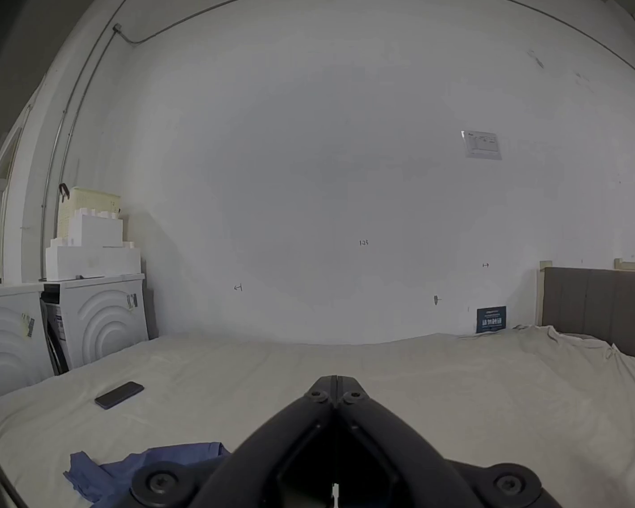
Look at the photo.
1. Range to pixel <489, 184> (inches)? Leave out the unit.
42.2
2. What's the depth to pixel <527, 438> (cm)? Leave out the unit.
29.0
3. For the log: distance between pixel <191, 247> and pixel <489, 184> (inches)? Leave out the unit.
64.5
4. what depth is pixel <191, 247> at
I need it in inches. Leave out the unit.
52.2
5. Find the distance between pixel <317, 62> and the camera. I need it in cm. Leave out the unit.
123.0
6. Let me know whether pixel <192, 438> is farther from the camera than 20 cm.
yep
